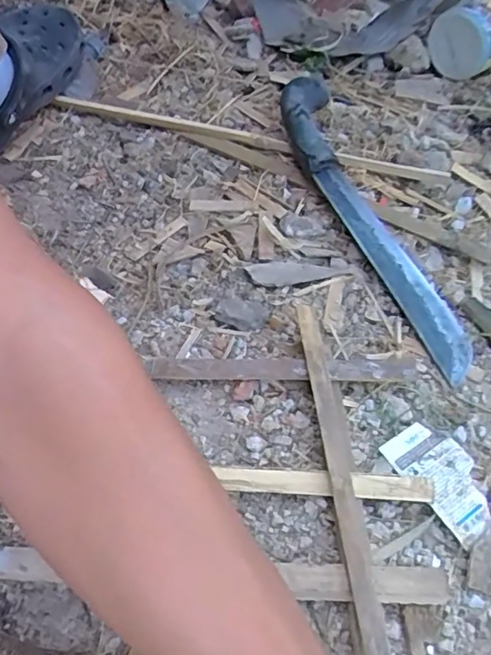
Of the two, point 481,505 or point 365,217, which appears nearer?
point 481,505

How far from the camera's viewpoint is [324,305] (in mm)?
505

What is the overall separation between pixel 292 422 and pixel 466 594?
0.535 ft

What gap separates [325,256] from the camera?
538 mm

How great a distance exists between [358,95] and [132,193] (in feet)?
1.083

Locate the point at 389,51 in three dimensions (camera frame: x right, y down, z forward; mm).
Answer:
(206, -396, 782)

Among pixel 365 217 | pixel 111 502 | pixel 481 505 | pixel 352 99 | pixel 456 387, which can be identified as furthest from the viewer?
pixel 352 99

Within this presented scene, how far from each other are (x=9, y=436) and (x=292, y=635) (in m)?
0.140

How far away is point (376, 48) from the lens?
0.801 metres

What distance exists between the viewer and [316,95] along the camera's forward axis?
616 millimetres

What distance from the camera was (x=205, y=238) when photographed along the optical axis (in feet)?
1.800

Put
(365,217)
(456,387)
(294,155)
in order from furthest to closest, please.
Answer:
(294,155) → (365,217) → (456,387)

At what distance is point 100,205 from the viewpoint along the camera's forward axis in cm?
57.7

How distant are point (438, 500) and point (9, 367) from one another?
0.310 m

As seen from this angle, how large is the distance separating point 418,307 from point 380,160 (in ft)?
0.633

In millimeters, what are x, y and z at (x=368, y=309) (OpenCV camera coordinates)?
(114, -17, 503)

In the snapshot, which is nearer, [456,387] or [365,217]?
[456,387]

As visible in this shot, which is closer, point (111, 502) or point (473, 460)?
point (111, 502)

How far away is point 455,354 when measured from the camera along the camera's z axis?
1.567 ft

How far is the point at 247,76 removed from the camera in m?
0.707

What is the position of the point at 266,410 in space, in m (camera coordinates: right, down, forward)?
(0.017, 0.066, 0.434)

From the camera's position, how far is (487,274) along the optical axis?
537mm

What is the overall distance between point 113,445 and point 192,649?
0.084 m
